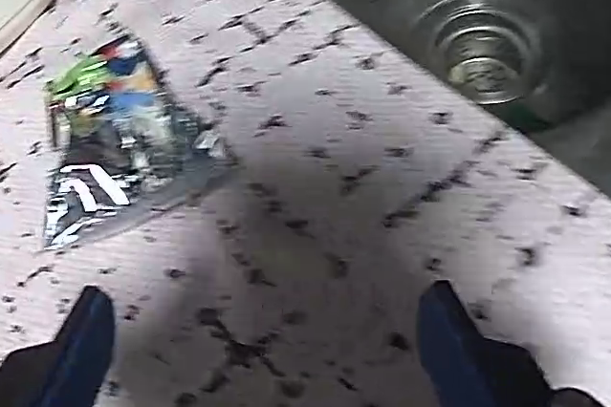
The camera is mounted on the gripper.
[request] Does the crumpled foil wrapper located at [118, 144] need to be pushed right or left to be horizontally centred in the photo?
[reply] Right.
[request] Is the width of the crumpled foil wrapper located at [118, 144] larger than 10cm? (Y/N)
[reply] N.
